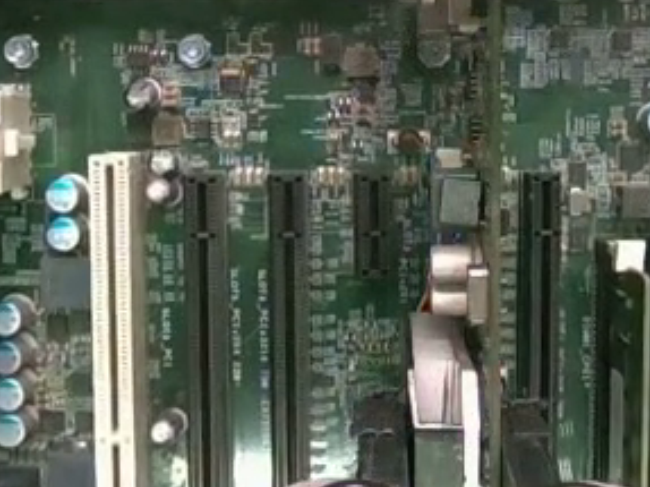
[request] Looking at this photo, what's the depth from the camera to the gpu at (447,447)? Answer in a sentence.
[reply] From the viewpoint of this photo, the gpu at (447,447) is 13.3 centimetres away.
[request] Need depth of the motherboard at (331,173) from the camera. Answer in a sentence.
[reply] The motherboard at (331,173) sits 21.9 centimetres from the camera.
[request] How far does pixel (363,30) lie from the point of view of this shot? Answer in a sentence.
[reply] The z-distance from the camera to pixel (363,30) is 21.5 centimetres.
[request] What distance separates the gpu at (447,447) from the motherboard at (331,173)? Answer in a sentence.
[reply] The direct distance between the gpu at (447,447) and the motherboard at (331,173) works out to 10.0 centimetres.
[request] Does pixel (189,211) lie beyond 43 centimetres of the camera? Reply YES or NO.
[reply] NO
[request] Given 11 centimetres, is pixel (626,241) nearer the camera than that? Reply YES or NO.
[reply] NO
